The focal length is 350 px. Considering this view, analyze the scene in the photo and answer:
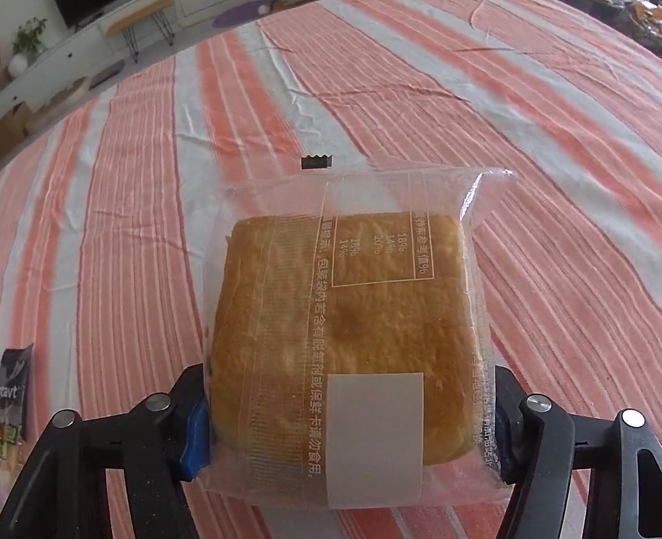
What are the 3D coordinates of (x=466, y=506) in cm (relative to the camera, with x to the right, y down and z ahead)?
(4.6, 8.4, 9.5)

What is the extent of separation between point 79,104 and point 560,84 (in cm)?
246.6

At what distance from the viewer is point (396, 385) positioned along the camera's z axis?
7.6 centimetres

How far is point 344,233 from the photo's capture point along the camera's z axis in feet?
0.307

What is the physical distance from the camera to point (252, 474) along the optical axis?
75 millimetres

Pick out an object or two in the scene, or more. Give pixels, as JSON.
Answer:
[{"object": "small black scrap", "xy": [317, 161]}, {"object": "clear bag", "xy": [350, 308]}]

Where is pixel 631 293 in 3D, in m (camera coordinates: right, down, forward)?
(0.138, 0.015, 0.117)

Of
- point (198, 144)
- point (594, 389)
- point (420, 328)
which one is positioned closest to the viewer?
point (420, 328)

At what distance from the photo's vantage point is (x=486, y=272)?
0.139 metres

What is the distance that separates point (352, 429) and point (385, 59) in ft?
0.876

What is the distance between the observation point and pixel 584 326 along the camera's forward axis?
4.61 inches

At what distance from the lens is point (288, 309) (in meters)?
0.087

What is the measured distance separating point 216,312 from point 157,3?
255.0 centimetres

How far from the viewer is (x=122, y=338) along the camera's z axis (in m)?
0.154

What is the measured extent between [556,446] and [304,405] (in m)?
0.058

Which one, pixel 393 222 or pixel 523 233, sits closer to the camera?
pixel 393 222

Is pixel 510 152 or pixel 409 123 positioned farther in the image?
pixel 409 123

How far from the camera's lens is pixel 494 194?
0.157m
